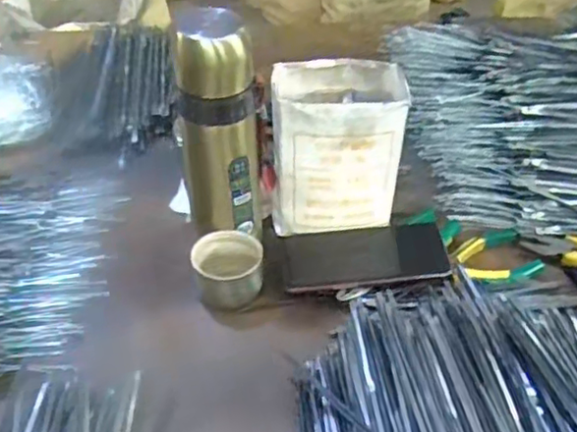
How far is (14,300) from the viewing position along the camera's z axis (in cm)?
55.0

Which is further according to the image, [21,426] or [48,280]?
[48,280]

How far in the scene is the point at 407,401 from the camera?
445 mm

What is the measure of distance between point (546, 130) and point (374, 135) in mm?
206

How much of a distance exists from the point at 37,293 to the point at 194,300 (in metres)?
0.133

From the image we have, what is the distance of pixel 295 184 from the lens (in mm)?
608

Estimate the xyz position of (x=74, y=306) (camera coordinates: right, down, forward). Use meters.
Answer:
(-0.186, 0.079, 0.569)

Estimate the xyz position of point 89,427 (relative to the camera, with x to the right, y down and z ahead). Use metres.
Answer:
(-0.144, 0.154, 0.476)

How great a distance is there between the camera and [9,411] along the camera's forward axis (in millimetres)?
484

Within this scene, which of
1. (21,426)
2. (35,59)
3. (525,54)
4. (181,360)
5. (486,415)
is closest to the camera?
(486,415)

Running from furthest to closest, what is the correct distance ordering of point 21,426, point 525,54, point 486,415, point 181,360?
point 525,54 > point 181,360 > point 21,426 > point 486,415

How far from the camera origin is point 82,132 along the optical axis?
2.520 feet

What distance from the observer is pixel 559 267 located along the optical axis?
24.01 inches

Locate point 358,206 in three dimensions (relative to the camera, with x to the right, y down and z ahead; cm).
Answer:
(6.6, -0.9, 61.0)

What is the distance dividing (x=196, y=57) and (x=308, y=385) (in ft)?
0.875

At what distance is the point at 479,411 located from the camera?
0.432 metres

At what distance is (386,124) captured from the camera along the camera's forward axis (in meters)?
0.560

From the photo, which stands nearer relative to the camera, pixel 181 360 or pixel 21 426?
pixel 21 426

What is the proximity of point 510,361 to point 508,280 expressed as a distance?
0.140 m

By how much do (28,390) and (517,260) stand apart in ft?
1.493

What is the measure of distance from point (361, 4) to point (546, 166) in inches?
63.52

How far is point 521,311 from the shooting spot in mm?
536

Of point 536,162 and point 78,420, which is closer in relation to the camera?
point 78,420
